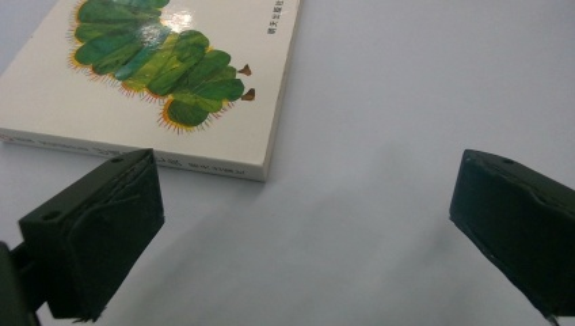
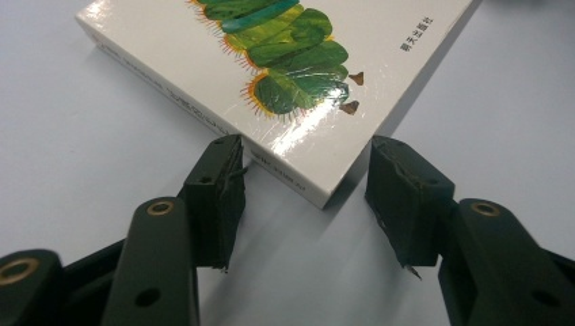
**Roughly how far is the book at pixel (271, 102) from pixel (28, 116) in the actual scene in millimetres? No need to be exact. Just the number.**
105

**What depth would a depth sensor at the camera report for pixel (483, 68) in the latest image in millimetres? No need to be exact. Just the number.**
136

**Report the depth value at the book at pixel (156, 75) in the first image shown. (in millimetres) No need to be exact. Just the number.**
133

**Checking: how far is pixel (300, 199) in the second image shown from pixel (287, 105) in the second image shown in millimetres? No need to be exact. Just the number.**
35

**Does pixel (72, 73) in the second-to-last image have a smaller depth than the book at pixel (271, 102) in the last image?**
No.

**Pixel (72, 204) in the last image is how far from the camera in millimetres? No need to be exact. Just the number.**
107

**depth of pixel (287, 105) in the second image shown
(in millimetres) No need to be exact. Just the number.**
99

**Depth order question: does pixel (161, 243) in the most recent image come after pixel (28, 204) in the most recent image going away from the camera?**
No.

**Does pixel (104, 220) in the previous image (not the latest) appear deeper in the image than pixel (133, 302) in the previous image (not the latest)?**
No.

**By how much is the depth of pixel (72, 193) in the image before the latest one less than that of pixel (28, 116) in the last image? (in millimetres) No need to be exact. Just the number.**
61

